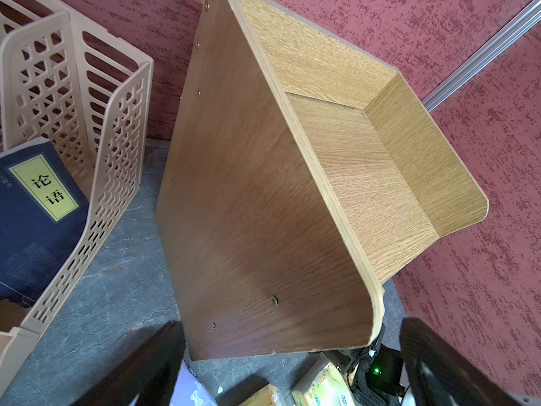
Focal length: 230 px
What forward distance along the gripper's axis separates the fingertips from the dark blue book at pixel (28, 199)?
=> 7.0 inches
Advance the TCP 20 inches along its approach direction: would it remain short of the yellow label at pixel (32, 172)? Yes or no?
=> No
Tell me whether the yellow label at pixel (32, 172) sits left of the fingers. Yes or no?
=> Yes
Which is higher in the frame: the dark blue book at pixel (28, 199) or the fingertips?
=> The dark blue book at pixel (28, 199)
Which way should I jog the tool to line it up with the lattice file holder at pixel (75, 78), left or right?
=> Left
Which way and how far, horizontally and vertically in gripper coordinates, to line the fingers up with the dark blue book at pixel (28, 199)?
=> 12.3 inches to the left, 1.2 inches down
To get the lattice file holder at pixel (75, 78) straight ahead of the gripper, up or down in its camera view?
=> Up
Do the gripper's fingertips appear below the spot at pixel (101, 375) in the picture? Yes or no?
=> No
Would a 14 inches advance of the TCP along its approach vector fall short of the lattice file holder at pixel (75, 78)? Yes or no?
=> No
